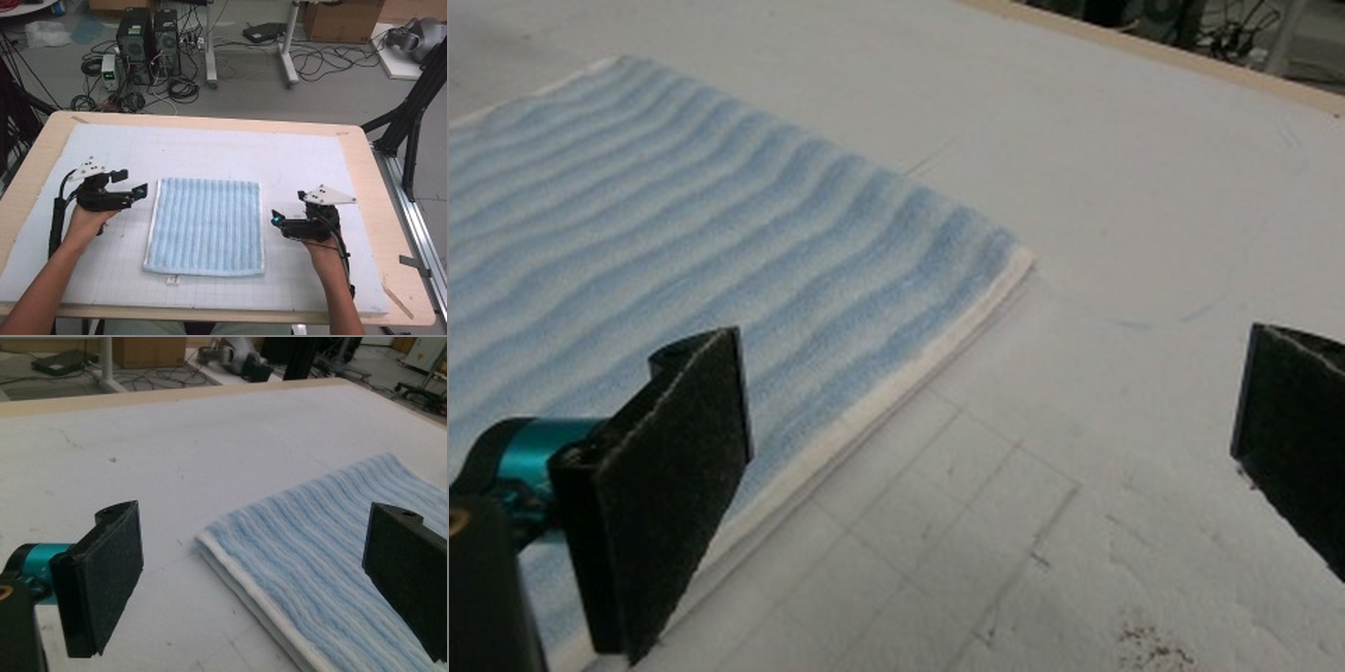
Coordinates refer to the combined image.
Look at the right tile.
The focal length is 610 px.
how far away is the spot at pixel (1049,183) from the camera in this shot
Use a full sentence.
From the viewpoint of this photo, the spot at pixel (1049,183) is 25.6 cm away.
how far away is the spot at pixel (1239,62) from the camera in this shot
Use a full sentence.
From the viewpoint of this photo, the spot at pixel (1239,62) is 163.9 cm away.
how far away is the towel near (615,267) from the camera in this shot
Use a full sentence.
From the viewpoint of this photo, the towel near (615,267) is 22.6 cm away.
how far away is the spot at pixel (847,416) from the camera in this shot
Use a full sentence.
From the viewpoint of this photo, the spot at pixel (847,416) is 17.8 cm away.
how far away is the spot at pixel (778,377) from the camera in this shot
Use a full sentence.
From the viewpoint of this photo, the spot at pixel (778,377) is 18.9 cm away.
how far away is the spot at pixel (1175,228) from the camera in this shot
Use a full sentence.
From the viewpoint of this photo, the spot at pixel (1175,228) is 23.3 cm away.
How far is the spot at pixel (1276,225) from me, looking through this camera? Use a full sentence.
The camera sees the spot at pixel (1276,225) at a depth of 23.2 cm.
